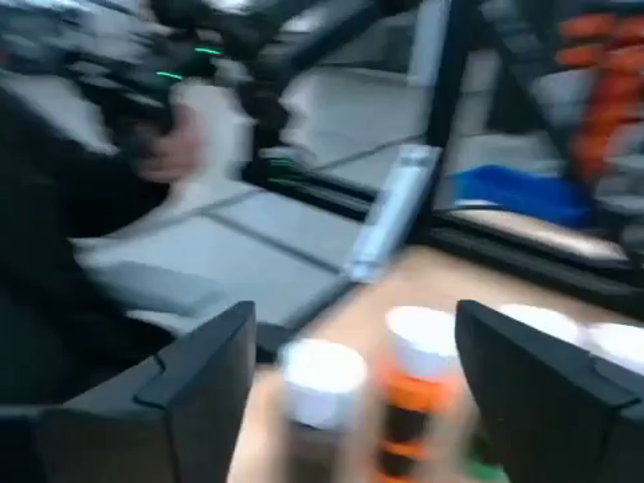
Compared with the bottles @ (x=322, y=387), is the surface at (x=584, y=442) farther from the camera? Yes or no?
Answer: No
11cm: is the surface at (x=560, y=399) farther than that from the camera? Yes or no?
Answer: No
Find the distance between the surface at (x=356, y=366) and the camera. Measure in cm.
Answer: 16.8cm from the camera.
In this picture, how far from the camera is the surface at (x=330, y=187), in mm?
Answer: Estimated at 574mm.
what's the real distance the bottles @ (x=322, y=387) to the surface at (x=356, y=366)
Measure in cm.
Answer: Straight line: 1.5cm.
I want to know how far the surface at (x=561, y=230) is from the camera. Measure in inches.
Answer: Roughly 19.9in from the viewpoint.
